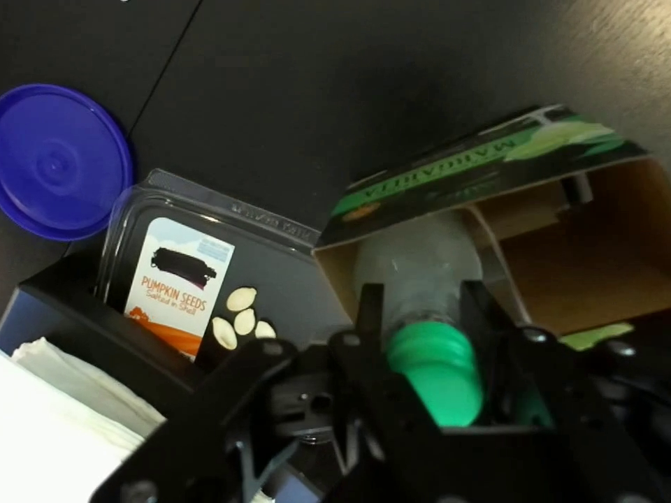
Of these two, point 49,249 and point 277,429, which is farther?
point 49,249

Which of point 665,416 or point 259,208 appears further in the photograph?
point 259,208

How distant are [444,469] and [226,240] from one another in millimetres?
245

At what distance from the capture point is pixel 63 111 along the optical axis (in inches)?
11.20

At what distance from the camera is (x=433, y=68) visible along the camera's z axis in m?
0.264

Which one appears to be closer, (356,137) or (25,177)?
(356,137)

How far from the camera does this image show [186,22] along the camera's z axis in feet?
0.882

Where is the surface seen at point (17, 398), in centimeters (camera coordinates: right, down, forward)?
(-15.2, 7.0, 24.3)

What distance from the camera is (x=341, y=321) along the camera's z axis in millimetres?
312

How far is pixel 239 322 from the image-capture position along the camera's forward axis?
317 mm

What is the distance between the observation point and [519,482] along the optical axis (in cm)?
8.4

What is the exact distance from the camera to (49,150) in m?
0.293

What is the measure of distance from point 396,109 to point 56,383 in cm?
22.3

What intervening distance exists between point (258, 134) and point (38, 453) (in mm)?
195

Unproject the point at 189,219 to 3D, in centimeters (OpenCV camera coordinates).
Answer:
(-8.6, -1.9, 30.2)

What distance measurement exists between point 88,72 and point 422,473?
0.286m

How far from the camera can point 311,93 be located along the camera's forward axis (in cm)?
27.3
